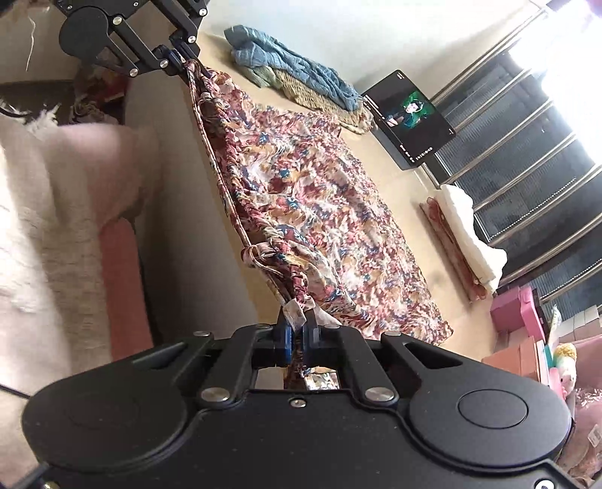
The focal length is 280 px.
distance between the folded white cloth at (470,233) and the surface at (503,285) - 37.8 cm
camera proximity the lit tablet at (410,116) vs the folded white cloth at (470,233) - the folded white cloth
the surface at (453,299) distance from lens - 48.7 cm
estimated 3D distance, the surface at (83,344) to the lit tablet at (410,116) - 90.8 cm
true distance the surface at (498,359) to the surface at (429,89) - 95.3 cm
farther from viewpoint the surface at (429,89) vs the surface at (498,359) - the surface at (429,89)
